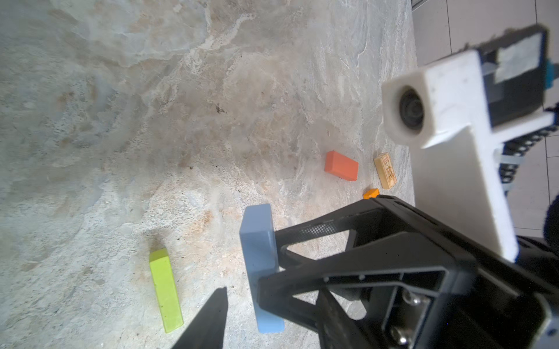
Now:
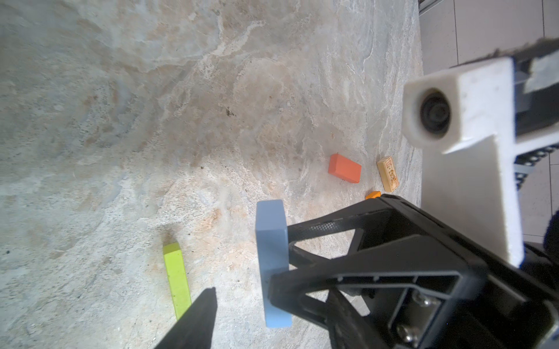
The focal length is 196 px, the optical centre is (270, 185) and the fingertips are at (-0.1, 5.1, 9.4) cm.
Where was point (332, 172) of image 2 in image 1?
[328, 170]
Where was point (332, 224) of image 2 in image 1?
[323, 226]
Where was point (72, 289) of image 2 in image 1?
[48, 303]
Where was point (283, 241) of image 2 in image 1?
[268, 244]
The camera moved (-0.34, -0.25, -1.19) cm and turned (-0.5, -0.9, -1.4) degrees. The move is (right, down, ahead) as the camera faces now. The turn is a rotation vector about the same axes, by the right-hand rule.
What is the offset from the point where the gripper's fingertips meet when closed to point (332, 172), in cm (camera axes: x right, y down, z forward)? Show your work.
In image 1: (328, 170)
Lens distortion: small
Without the rotation = (328, 170) rotated by (0.5, 0.9, 1.4) degrees = (332, 170)
Parallax in y = 170 - 172 = -2 px, too small to triangulate
Depth ≈ 31.2 cm
Right of the camera = (x - centre x) · depth / focal length = (332 - 270) · 31.2 / 196 = 9.9 cm
Down from the camera = (y - centre y) · depth / focal length = (172 - 185) · 31.2 / 196 = -2.1 cm
From the fingertips = (right, down, depth) - fingertips = (9.9, -2.1, 31.2) - (-0.1, 5.1, 9.4) = (10.0, -7.2, 21.8) cm
Is that point where the fingertips would close? no
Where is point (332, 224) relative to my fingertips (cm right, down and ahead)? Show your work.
In image 1: (323, 226)
Lens distortion: small
Without the rotation = (323, 226) rotated by (0.5, 0.9, 1.4) degrees = (325, 226)
Parallax in x = 325 - 332 = -7 px, too small to triangulate
Depth ≈ 12.4 cm
Right of the camera ≈ 3.9 cm
Down from the camera ≈ 2.3 cm
From the fingertips = (right, down, depth) - fingertips = (3.9, 2.3, 12.4) - (-0.1, 5.1, 9.4) = (4.0, -2.8, 3.0) cm
Is that point where the fingertips would close? no
